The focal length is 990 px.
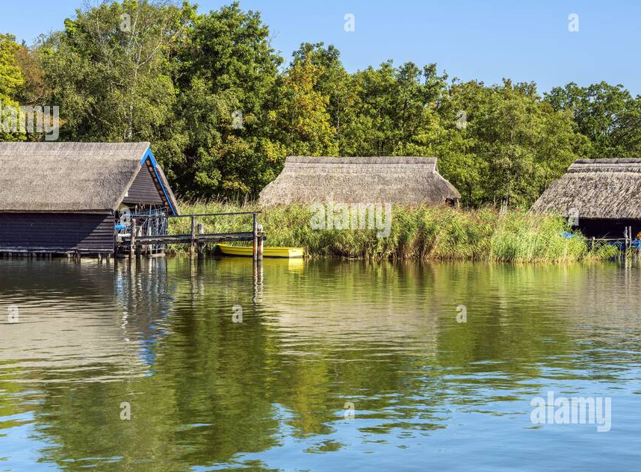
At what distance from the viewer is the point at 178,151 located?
197 ft

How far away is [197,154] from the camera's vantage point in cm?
6292

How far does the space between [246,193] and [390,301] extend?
36.3 meters

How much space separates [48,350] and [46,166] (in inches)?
1265

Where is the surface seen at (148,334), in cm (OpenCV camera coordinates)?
(-349, 199, 2024)

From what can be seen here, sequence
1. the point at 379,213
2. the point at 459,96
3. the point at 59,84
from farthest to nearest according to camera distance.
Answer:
1. the point at 459,96
2. the point at 59,84
3. the point at 379,213

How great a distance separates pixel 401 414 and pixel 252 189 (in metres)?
51.4

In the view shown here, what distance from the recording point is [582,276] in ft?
121

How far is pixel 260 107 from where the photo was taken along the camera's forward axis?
64.3 metres

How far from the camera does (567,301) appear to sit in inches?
1072

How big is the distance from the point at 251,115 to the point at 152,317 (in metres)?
41.4

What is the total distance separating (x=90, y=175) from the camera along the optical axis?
47215mm

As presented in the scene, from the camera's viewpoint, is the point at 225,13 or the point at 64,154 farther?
the point at 225,13

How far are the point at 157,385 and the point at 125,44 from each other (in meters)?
52.6

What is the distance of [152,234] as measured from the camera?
50.7 m

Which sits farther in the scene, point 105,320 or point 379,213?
point 379,213

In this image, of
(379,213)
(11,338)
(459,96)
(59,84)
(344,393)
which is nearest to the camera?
(344,393)

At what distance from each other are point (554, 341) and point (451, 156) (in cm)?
4793

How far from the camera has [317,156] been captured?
6325cm

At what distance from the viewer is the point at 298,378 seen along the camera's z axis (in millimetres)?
15154

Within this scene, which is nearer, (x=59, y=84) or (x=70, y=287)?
(x=70, y=287)

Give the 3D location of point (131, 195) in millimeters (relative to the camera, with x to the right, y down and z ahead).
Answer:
(-9081, -1950, 48054)

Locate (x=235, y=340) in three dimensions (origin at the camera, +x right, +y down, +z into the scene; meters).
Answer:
(-1.66, 2.04, 19.51)
